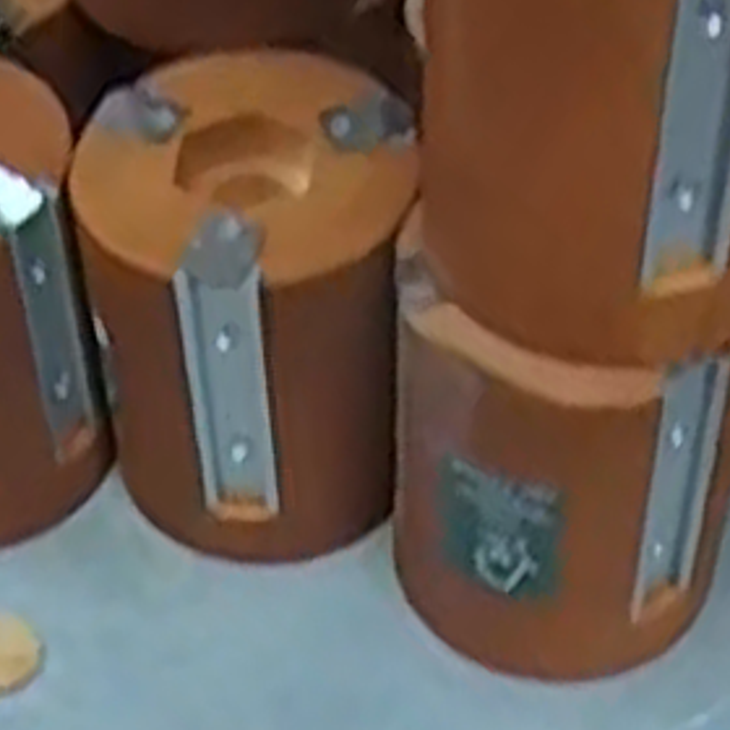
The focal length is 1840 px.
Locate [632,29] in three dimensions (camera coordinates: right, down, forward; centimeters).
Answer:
(4.4, -5.5, 30.9)

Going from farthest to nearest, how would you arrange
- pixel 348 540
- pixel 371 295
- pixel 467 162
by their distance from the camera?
pixel 348 540, pixel 371 295, pixel 467 162

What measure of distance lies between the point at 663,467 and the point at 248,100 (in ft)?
0.404

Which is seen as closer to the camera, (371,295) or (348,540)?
(371,295)

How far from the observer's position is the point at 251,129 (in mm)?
414

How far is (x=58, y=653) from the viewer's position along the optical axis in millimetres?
437

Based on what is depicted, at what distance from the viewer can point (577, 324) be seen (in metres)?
0.356

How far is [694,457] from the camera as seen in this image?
388 mm

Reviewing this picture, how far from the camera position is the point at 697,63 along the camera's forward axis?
31.5cm

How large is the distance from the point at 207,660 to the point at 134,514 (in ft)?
0.166

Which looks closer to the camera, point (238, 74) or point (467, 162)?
point (467, 162)

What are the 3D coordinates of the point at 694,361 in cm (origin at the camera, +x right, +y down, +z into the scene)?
(6.5, -0.1, 36.5)

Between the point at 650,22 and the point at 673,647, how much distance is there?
0.181m

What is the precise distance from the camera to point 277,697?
16.81 inches

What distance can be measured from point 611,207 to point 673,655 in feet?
0.464

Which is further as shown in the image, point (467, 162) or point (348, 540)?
point (348, 540)

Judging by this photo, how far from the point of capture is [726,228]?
343 mm

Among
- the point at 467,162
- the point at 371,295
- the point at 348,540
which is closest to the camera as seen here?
the point at 467,162

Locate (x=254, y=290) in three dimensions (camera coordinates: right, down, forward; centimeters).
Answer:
(-2.3, -1.5, 38.6)

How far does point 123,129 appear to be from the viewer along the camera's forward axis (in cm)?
41.2

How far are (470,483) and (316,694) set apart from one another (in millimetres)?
73

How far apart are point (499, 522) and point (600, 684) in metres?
0.062

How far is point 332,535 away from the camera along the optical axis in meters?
0.448
